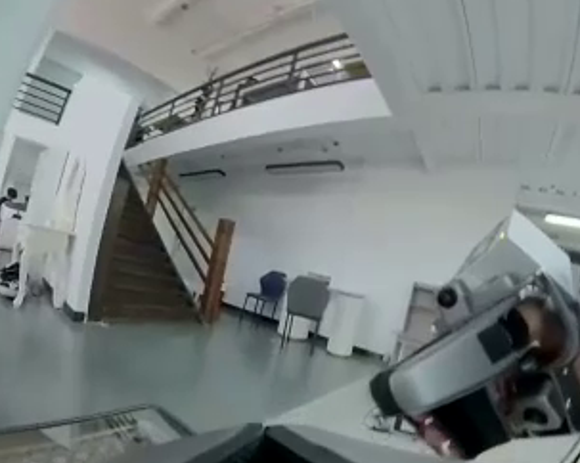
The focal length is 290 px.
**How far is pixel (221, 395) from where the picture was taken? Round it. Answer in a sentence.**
The camera is 1.4 metres from pixel (221, 395).

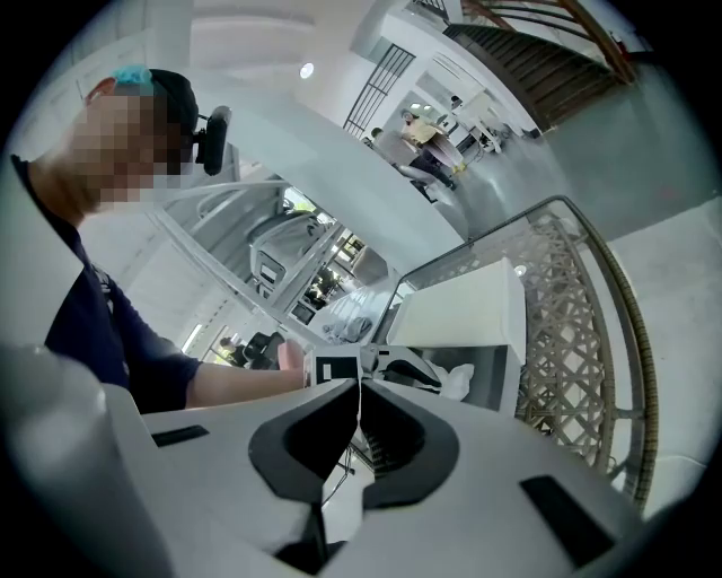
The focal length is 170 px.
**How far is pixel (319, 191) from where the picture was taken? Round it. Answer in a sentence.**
The camera is 0.6 metres from pixel (319, 191).

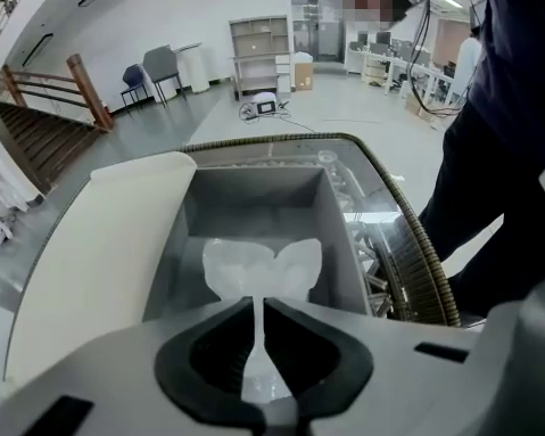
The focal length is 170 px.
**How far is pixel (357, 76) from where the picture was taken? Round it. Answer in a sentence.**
The camera is 3.2 metres from pixel (357, 76).

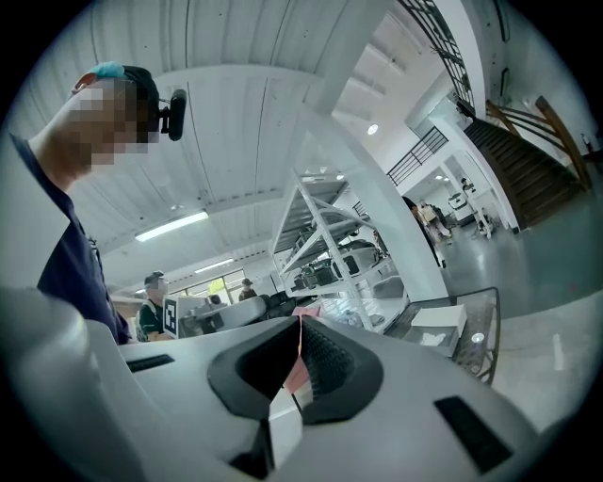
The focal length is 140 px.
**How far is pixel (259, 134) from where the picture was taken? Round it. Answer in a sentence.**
The camera is 1.3 metres from pixel (259, 134).

